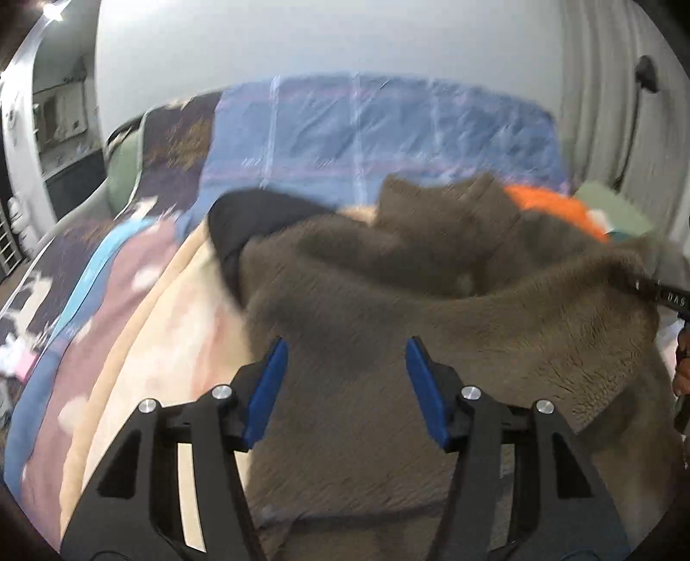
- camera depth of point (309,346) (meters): 0.180
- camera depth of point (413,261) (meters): 0.249
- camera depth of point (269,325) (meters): 0.182
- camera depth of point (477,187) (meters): 0.272
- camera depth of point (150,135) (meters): 0.789
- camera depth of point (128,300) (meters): 0.350
